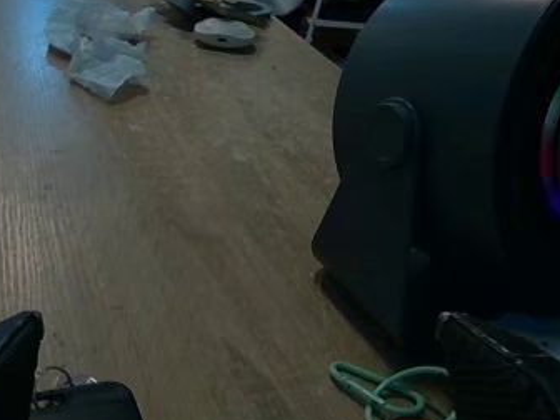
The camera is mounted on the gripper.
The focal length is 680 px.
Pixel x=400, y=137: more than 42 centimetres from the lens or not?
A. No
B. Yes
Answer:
A. No
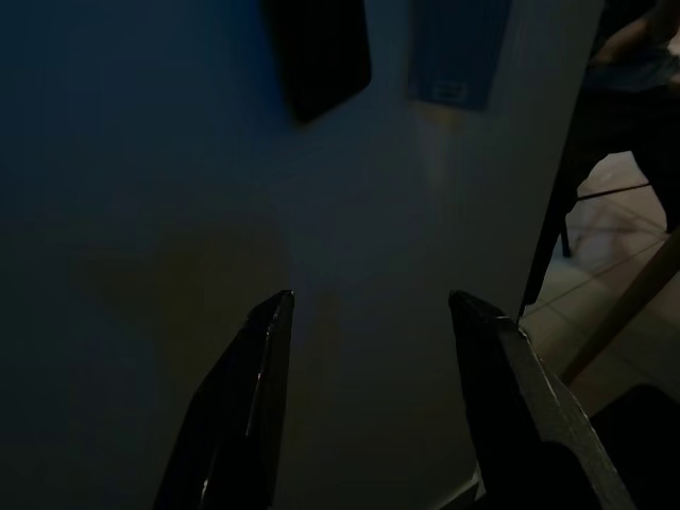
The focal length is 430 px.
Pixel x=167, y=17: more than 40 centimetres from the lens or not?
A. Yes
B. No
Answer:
B. No
